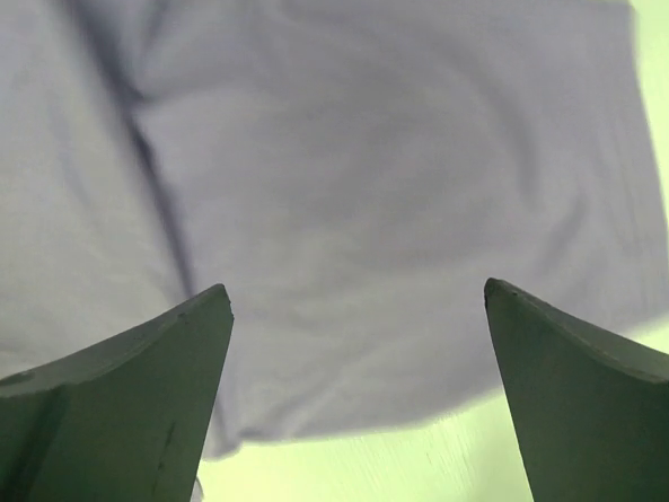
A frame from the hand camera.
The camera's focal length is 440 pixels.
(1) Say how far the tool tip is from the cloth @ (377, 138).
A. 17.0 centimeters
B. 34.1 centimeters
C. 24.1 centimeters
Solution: A.
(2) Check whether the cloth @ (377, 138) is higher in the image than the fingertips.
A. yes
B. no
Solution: A.
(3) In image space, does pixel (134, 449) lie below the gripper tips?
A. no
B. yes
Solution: B.
